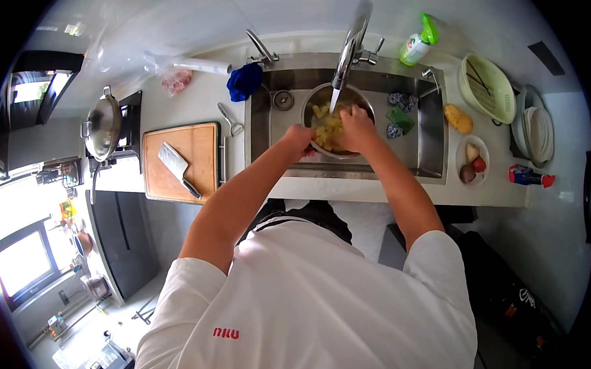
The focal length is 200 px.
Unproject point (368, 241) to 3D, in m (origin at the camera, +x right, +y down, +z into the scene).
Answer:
(0.544, 0.417, 1.381)

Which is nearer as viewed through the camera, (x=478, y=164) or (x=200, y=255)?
(x=200, y=255)

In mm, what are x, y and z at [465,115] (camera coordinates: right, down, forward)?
(583, -249, 475)

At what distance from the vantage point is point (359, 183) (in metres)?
0.66

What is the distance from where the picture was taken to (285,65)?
2.031 feet

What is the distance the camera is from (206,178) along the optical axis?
2.262ft

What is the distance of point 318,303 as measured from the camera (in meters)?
0.21

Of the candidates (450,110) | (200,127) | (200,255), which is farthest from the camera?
(200,127)

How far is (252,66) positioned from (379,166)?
528 millimetres

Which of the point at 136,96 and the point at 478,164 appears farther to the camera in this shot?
the point at 136,96

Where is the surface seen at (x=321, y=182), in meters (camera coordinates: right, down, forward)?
(0.086, -0.006, 0.664)

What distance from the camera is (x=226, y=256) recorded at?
0.984 ft

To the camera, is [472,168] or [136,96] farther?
[136,96]

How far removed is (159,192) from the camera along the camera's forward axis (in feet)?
2.45

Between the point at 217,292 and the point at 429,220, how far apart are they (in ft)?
1.22

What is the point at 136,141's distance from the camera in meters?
0.74

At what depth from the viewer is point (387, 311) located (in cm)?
18.1

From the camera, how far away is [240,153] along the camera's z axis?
67.9 centimetres

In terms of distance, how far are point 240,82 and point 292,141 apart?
0.34 metres

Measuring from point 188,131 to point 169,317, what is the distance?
68.3 centimetres

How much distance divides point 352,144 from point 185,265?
441mm

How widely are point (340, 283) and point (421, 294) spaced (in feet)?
0.37

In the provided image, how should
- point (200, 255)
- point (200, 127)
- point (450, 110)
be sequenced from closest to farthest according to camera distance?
point (200, 255) < point (450, 110) < point (200, 127)
